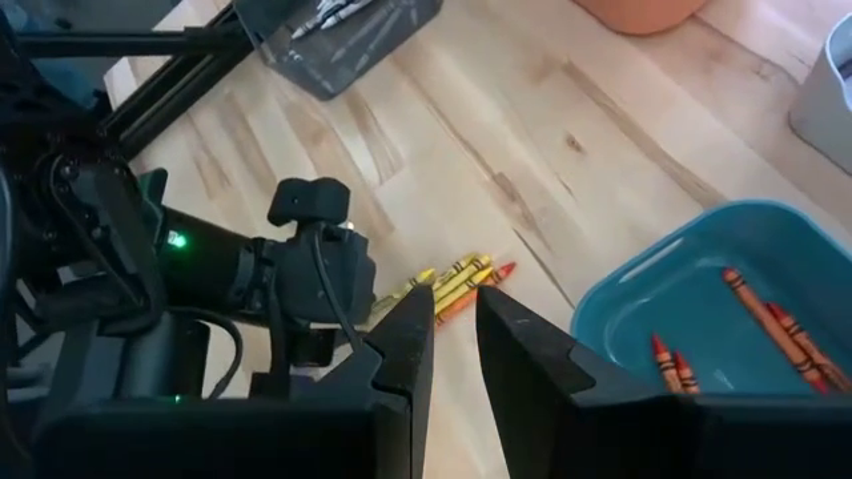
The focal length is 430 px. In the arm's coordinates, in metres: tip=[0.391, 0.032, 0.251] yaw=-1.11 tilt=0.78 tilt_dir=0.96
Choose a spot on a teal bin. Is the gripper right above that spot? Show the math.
Teal bin: at (663, 297)
Spot straight below the gripper: (577, 352)
Offset right in the image ≈ 0.064 m
Offset up in the image ≈ 0.037 m
Image right, in the arm's axes = (cos(yaw), sin(yaw)) = (cos(-1.11), sin(-1.11)) = (0.445, -0.896)
Image up, in the arm's axes = (-sin(yaw), cos(yaw)) = (0.896, 0.445)
Move = offset right × image right + offset up × image up = 0.064 × (0.445, -0.896) + 0.037 × (0.896, 0.445) = (0.062, -0.041) m
Goal = tip + move = (0.391, 0.032) + (0.062, -0.041) = (0.453, -0.009) m
Length of the move = √(0.062² + (-0.041)²) = 0.074 m
Lined up (within 0.02 m)? 0.074 ≥ 0.02, so no
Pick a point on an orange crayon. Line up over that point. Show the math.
Orange crayon: at (803, 365)
Spot straight below the gripper: (577, 352)
Offset right in the image ≈ 0.136 m
Offset up in the image ≈ -0.011 m
Image right, in the arm's axes = (cos(yaw), sin(yaw)) = (cos(-1.11), sin(-1.11)) = (0.445, -0.896)
Image up, in the arm's axes = (-sin(yaw), cos(yaw)) = (0.896, 0.445)
Move = offset right × image right + offset up × image up = 0.136 × (0.445, -0.896) + (-0.011) × (0.896, 0.445) = (0.051, -0.127) m
Goal = tip + move = (0.391, 0.032) + (0.051, -0.127) = (0.442, -0.095) m
Length of the move = √(0.051² + (-0.127)²) = 0.137 m
Lined up to begin with (within 0.02 m)? 0.137 ≥ 0.02, so no
